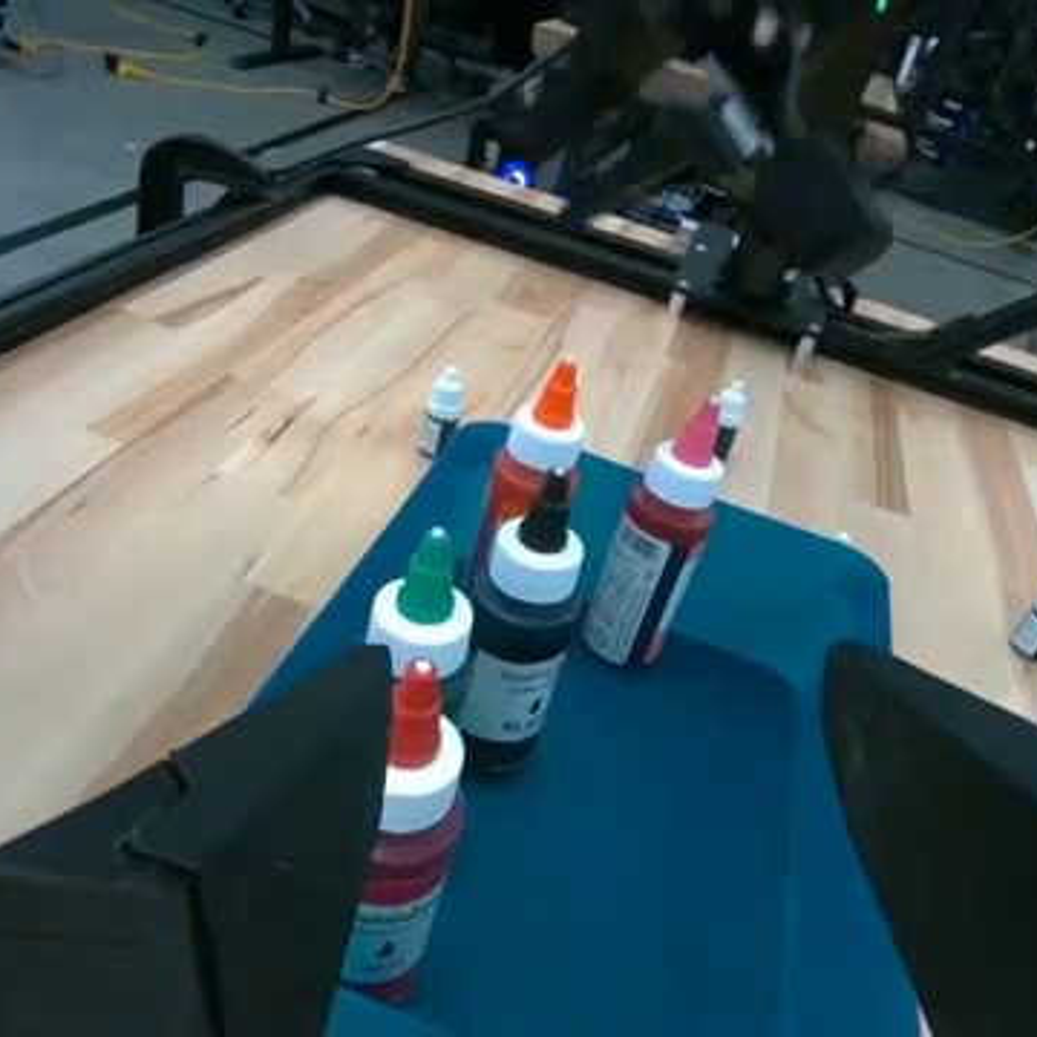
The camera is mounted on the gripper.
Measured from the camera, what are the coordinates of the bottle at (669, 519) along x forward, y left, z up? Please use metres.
(0.354, -0.053, 0.003)
